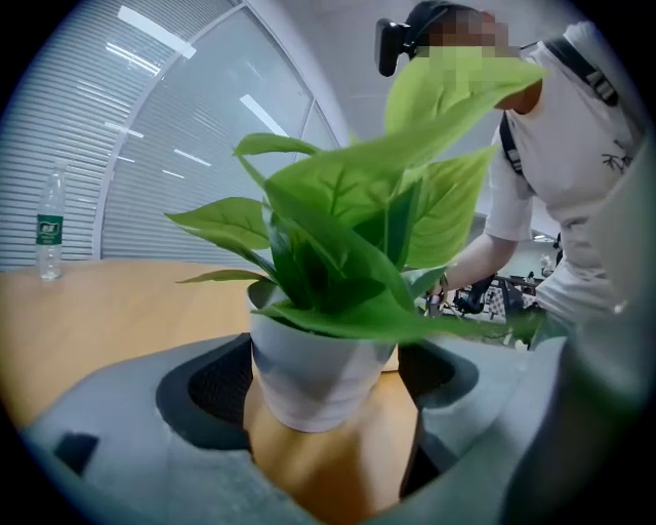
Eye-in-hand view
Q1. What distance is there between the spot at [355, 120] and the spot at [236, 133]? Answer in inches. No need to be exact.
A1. approx. 102 in

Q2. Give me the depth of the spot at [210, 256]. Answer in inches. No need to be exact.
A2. approx. 28 in

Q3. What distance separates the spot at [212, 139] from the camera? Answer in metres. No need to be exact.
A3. approx. 0.56 m

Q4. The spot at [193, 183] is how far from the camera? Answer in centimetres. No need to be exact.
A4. approx. 55 cm

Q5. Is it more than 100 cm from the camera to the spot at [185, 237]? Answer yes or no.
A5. no

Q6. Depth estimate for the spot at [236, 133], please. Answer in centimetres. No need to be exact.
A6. approx. 66 cm

